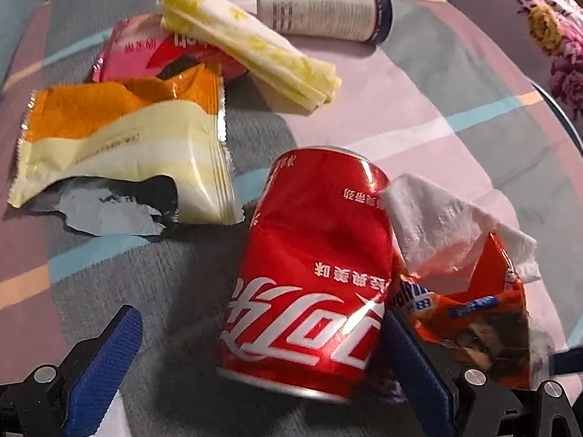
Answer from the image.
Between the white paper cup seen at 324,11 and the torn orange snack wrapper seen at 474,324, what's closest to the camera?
The torn orange snack wrapper
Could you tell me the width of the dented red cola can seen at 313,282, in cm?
5.5 centimeters
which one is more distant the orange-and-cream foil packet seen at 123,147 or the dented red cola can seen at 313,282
The orange-and-cream foil packet
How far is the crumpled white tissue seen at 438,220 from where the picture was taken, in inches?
4.3 inches
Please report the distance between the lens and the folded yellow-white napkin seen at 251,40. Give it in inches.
6.8 inches
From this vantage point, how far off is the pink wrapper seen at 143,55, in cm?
17.3 centimeters
